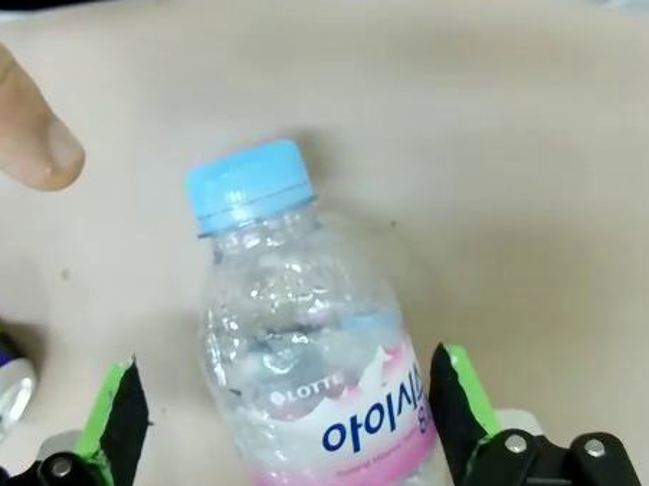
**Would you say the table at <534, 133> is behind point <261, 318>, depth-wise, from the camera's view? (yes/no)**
yes

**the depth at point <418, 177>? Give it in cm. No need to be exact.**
15 cm

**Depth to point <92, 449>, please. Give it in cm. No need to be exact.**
10 cm

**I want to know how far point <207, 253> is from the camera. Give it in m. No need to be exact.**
0.17 m

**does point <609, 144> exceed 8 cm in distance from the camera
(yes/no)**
yes

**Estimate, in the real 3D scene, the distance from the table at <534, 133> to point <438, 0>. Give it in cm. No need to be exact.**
5 cm

